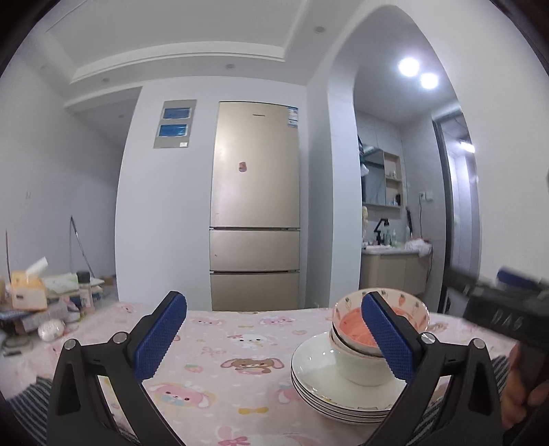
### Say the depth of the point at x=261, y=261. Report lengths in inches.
46.6 inches

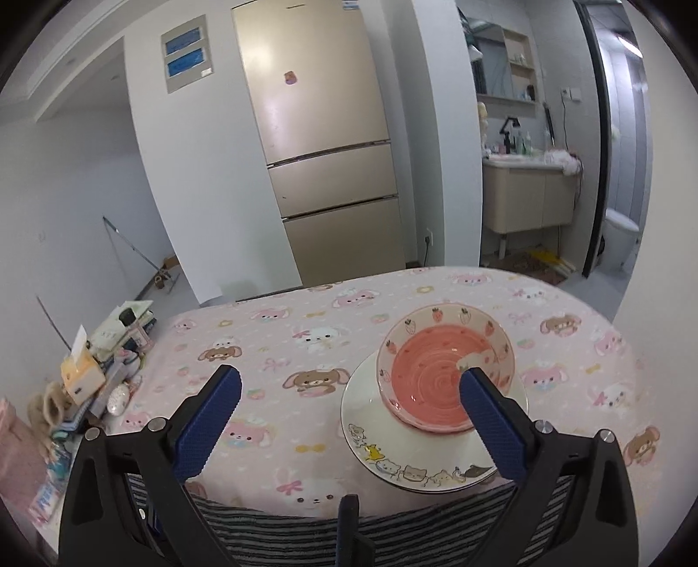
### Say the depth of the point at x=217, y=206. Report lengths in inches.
59.5 inches

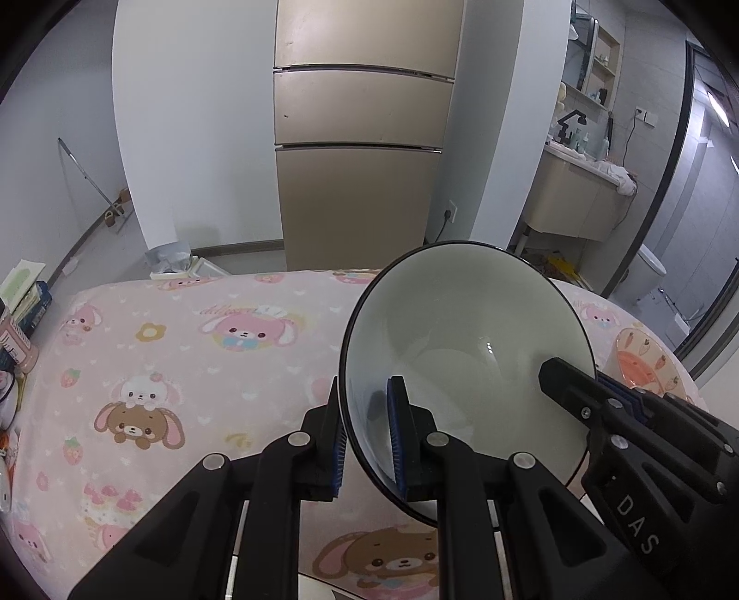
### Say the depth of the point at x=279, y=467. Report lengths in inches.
2.5 inches

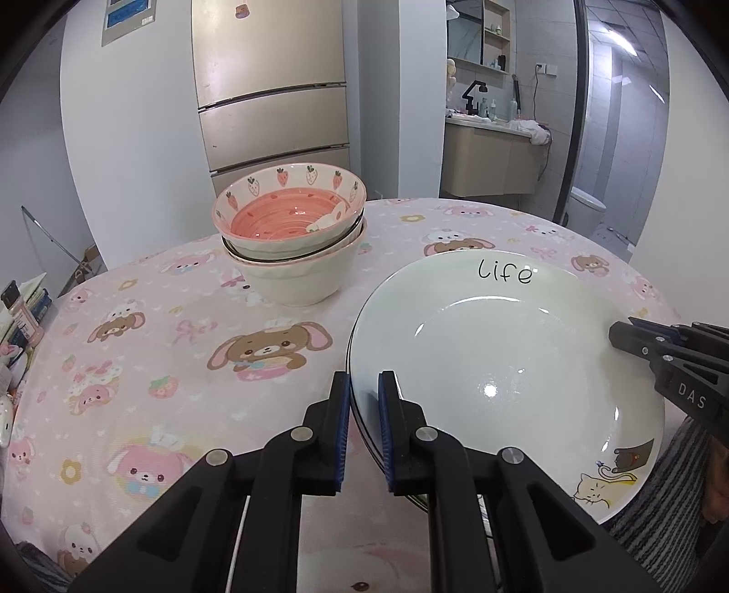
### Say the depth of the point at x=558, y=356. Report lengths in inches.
6.9 inches

